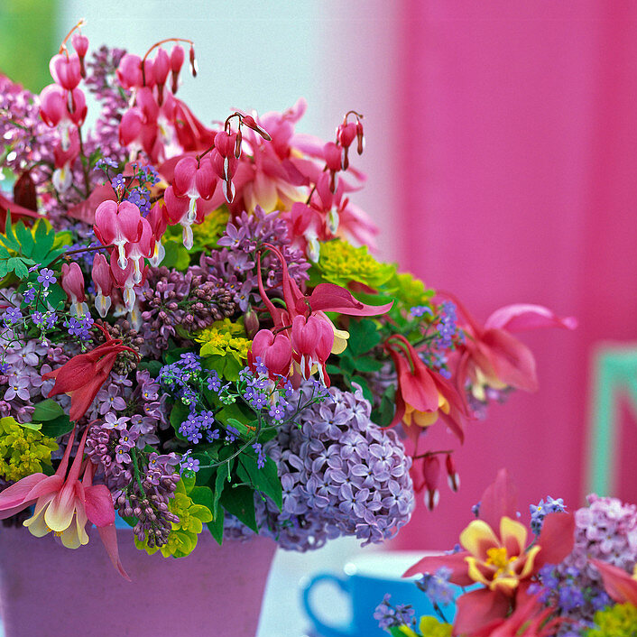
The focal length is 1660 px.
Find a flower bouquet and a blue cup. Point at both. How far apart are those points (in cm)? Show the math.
Flower bouquet: pixel (125, 335), depth ≈ 79.7 cm
Blue cup: pixel (363, 596), depth ≈ 107.9 cm
Gap across the image ≈ 21.4 cm
Depth gap = 107.9 - 79.7 = 28.2 cm
Distance = √(gap across the image² + depth gap²) = √(21.4² + 28.2²) = 35.4 cm
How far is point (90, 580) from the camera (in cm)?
84.5
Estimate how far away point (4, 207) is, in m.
0.861
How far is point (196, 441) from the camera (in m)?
0.785
